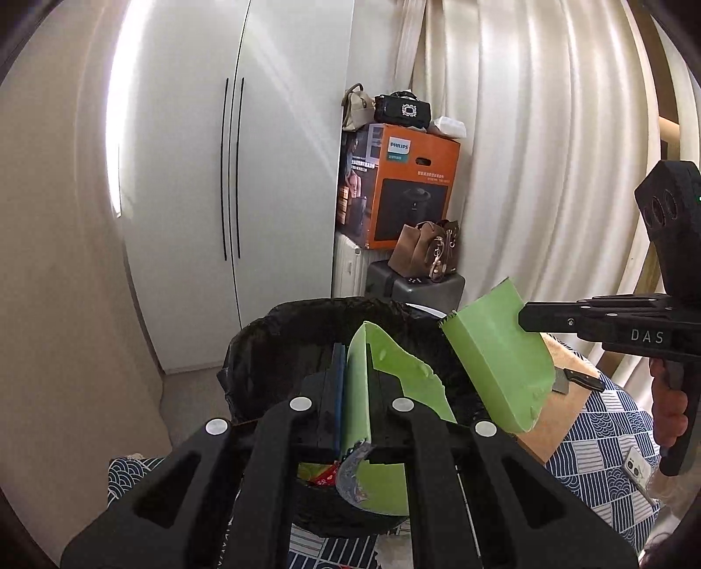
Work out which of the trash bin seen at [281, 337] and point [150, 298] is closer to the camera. The trash bin seen at [281, 337].
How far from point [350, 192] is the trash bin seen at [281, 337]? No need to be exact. 102 cm.
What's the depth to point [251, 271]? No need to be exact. 120 cm.
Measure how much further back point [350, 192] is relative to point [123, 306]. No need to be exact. 38 cm.
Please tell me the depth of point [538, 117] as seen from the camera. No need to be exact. 67 cm.
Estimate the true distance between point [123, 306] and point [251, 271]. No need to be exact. 62 cm.
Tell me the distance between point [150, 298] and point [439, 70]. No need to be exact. 182 cm.
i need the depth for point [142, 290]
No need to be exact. 96 cm.
